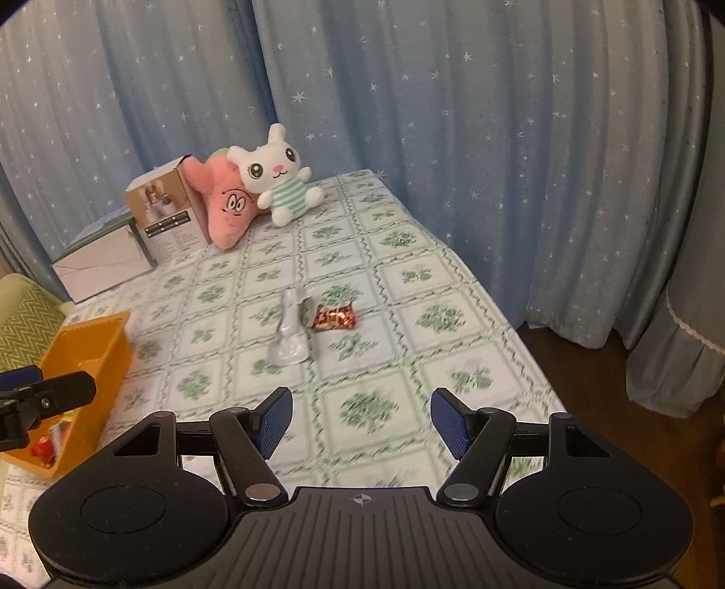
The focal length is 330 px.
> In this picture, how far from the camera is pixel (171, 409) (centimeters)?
34.8 cm
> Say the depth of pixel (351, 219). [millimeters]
580 mm
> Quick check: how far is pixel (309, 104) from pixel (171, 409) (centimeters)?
67.2 cm
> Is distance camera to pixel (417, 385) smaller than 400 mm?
yep
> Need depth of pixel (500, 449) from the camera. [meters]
0.071 m
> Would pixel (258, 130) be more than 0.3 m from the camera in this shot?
yep
